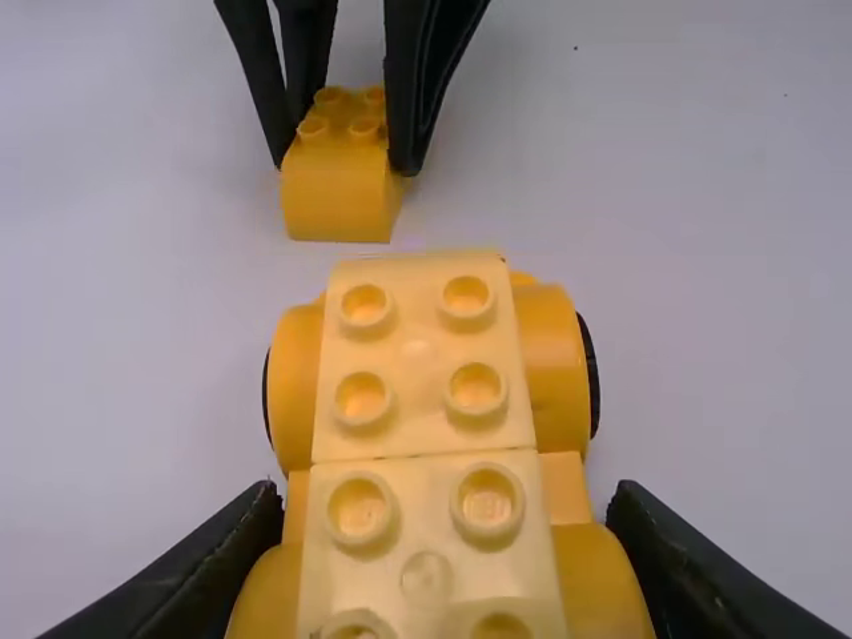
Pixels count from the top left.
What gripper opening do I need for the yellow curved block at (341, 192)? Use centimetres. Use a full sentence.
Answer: Side to side, the width of the yellow curved block at (341, 192) is about 3.1 cm.
